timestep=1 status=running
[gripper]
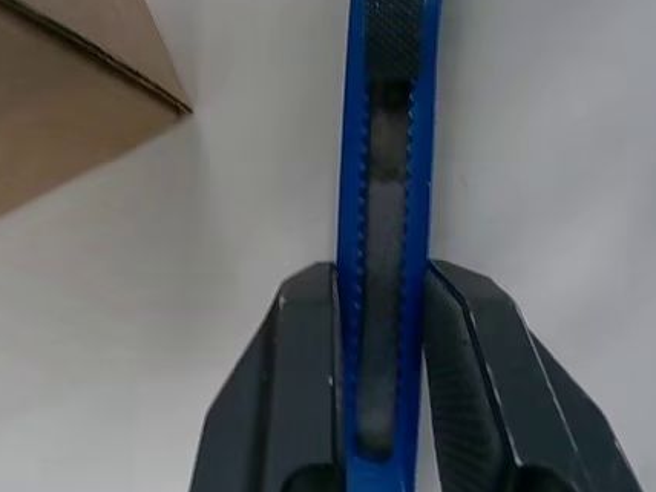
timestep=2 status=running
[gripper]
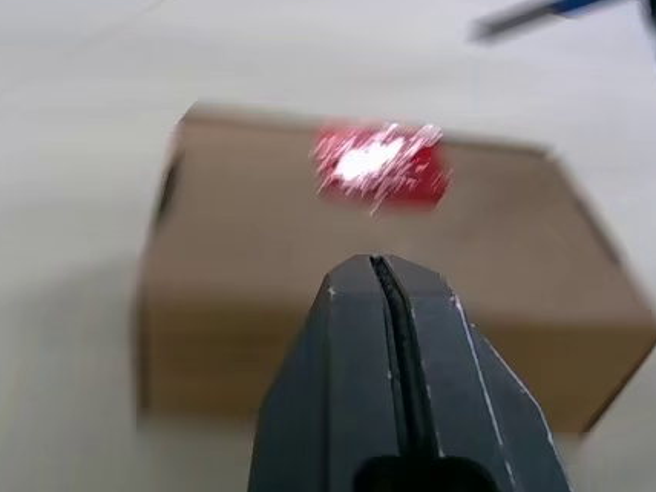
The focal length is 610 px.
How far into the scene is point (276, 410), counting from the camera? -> ~2.6 inches.
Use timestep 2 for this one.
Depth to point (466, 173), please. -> ~8.9 inches.
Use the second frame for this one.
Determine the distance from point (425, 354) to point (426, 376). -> ~0.1 inches.
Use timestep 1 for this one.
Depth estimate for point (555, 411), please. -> ~2.5 inches.
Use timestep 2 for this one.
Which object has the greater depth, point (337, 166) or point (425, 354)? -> Point (337, 166).
